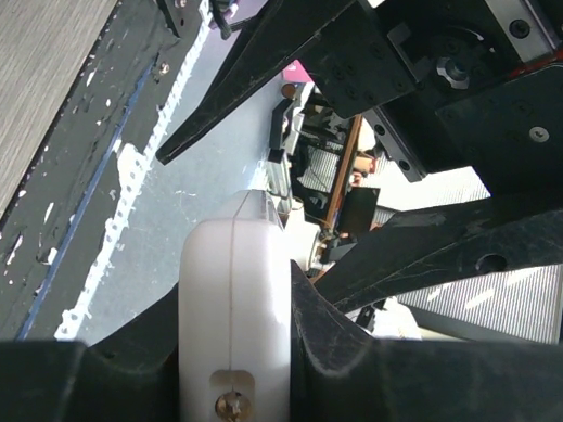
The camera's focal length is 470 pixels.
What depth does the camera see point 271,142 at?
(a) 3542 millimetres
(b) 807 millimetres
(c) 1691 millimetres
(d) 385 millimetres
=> (b)
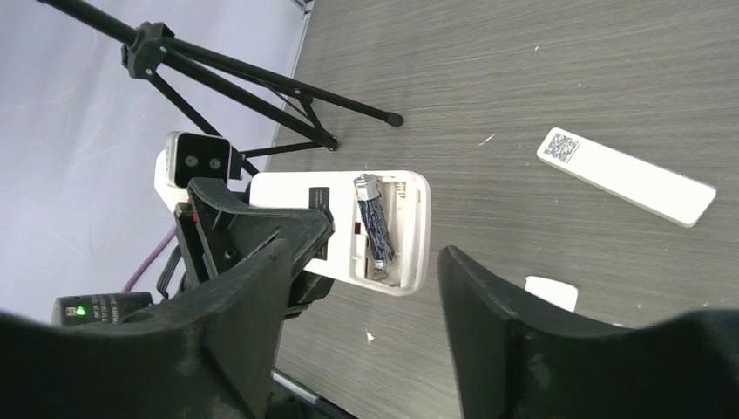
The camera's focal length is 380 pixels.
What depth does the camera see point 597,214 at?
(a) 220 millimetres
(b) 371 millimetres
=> (b)
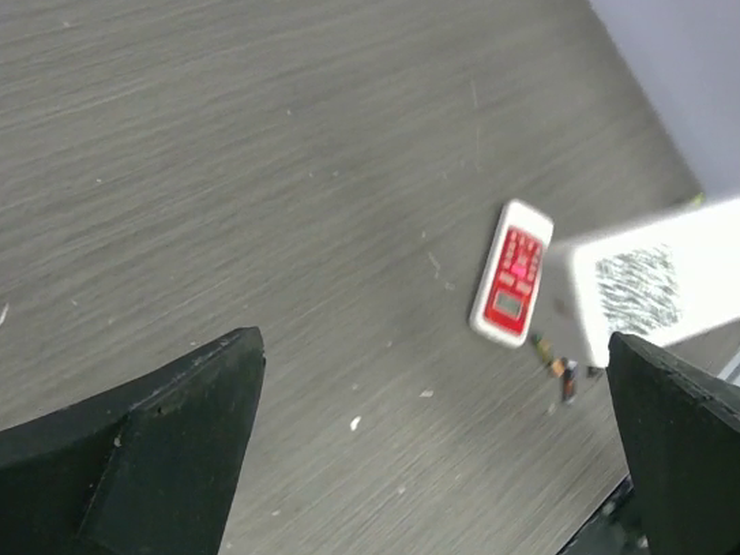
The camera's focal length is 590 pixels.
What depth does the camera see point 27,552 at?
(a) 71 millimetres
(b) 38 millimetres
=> (a)
